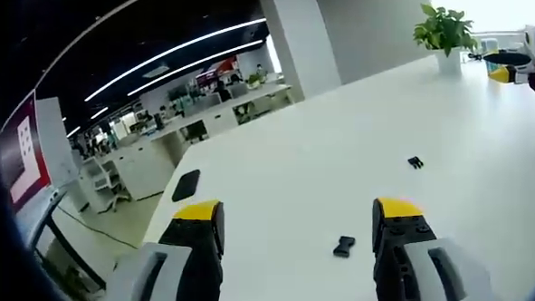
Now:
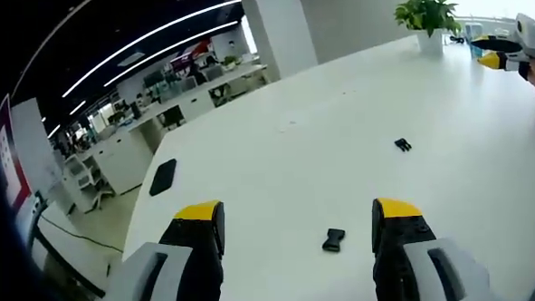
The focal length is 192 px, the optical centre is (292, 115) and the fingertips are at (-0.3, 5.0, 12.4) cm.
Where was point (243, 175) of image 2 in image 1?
[263, 188]
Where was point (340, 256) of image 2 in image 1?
[350, 261]
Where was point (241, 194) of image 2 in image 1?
[255, 204]
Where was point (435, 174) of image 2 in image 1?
[445, 189]
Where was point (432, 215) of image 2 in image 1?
[439, 227]
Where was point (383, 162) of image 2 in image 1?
[396, 179]
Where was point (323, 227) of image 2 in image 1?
[334, 236]
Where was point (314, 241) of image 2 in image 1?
[325, 248]
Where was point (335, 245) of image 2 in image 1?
[345, 251]
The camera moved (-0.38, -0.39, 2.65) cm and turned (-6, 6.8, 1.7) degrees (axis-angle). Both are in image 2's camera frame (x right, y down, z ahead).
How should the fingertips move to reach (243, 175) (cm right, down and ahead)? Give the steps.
Match in image 1: (263, 188)
Lens distortion: small
Without the rotation = (263, 188) rotated by (6, -6.8, -1.7) degrees = (242, 168)
Disparity in y = 168 - 175 = -7 px, too small to triangulate
Depth by eye ≈ 35.1 cm
Right of the camera ≈ -9.4 cm
Down from the camera ≈ 11.6 cm
From the fingertips = (right, down, depth) - fingertips = (-9.4, 11.6, 35.1) - (-0.3, 5.0, 12.4) = (-9.1, 6.6, 22.7) cm
Would closing now pinch that exact spot? no
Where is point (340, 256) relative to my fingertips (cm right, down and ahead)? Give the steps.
Match in image 1: (350, 261)
Lens distortion: too large to triangulate
Depth by eye ≈ 15.8 cm
Right of the camera ≈ 5.1 cm
Down from the camera ≈ 14.9 cm
From the fingertips = (right, down, depth) - fingertips = (5.1, 14.9, 15.8) - (-0.3, 5.0, 12.4) = (5.4, 9.9, 3.4) cm
Would closing now pinch that exact spot? no
